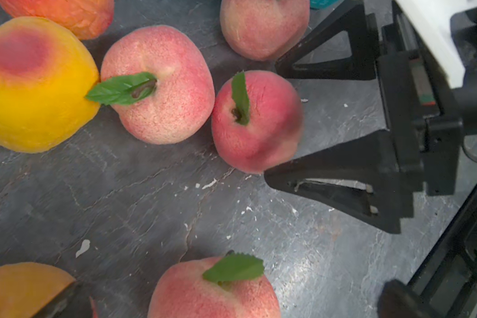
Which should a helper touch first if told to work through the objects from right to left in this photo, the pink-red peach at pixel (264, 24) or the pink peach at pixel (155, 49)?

the pink-red peach

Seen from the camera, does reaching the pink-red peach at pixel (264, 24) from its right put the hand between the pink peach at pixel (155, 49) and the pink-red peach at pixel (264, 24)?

no

